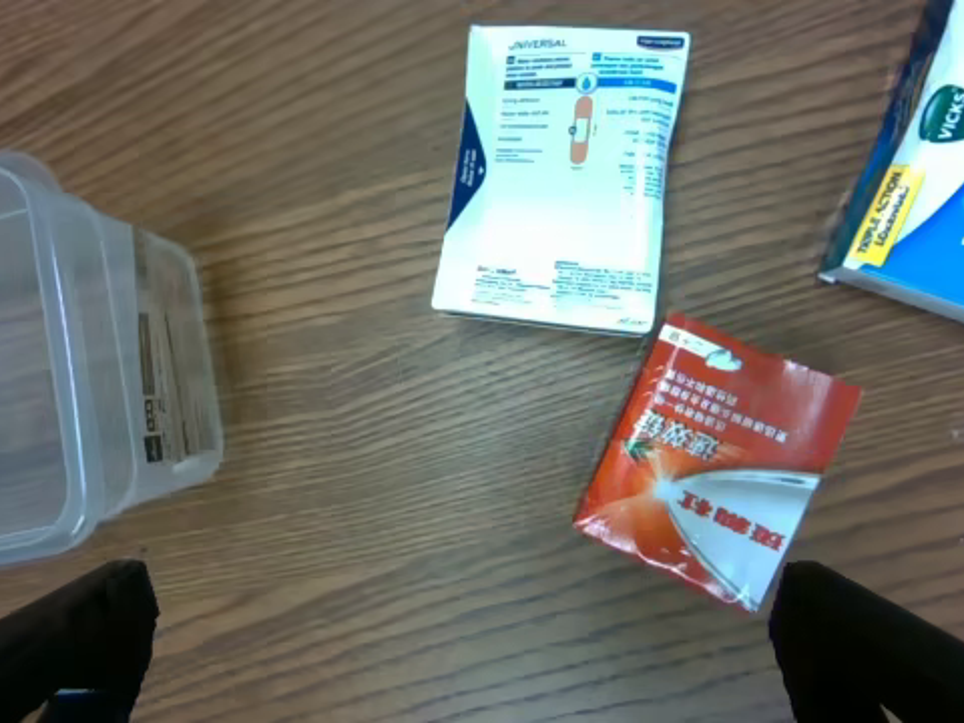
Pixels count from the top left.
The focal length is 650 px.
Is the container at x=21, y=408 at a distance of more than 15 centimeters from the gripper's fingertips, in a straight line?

yes

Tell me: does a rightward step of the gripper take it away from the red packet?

no

